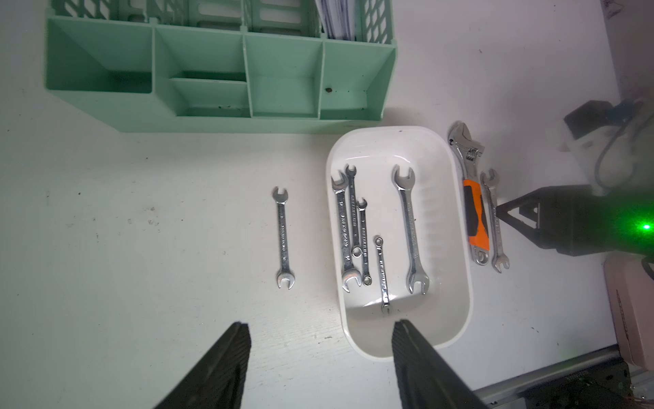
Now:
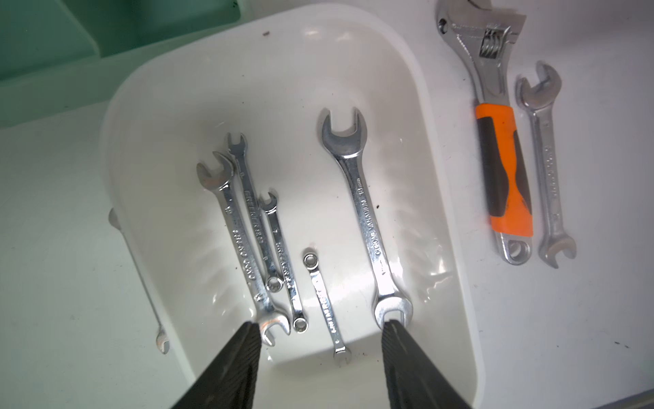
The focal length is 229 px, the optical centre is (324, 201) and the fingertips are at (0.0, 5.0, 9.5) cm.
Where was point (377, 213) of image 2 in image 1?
[415, 223]
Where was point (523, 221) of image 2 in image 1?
[485, 241]
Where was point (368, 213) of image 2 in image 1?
[411, 221]
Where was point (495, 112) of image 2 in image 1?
[472, 184]
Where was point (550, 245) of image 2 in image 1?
[497, 259]
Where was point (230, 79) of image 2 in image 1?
[370, 141]
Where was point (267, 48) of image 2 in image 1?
[395, 135]
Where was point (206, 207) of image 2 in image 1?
[330, 199]
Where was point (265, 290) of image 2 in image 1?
[351, 255]
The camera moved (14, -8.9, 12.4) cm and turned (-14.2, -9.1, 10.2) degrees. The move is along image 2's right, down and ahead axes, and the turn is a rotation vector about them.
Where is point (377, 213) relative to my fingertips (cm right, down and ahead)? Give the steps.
Match in image 1: (415, 223)
Lens distortion: small
With the camera's turn undone = (415, 223) rotated by (14.2, 9.1, -10.2) degrees = (460, 144)
Parallax in x = 460 - 377 = 83 px
Pixels from centre = 460 - 324 = 136 px
Depth = (focal length * move right - pixels from centre * move ahead) / parallax = (229 * 14 - 136 * 12.4) / 83 = (3206 - 1686.4) / 83 = 1519.6 / 83 = 18.3 cm
Right of the camera = (x - centre x) * depth / focal length = (377 - 324) * 18.3 / 229 = 4.2 cm
Down from the camera = (y - centre y) * depth / focal length = (213 - 201) * 18.3 / 229 = 1.0 cm
From the fingertips = (right, down, depth) - fingertips = (4.2, 1.0, 18.3) - (0.0, 5.0, 9.5) = (4.2, -4.0, 8.8) cm
Between the fingers? no
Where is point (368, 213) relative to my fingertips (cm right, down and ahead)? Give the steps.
Match in image 1: (411, 221)
Lens distortion: small
With the camera's turn undone = (411, 221) rotated by (14.2, 9.1, -10.2) degrees = (455, 142)
Parallax in x = 455 - 368 = 87 px
Pixels from centre = 455 - 324 = 131 px
Depth = (focal length * move right - pixels from centre * move ahead) / parallax = (229 * 14 - 131 * 12.4) / 87 = (3206 - 1624.4) / 87 = 1581.6 / 87 = 18.2 cm
Right of the camera ≈ 3.5 cm
Down from the camera ≈ 0.8 cm
From the fingertips = (right, down, depth) - fingertips = (3.5, 0.8, 18.2) - (0.0, 5.0, 9.5) = (3.5, -4.2, 8.7) cm
Between the fingers? no
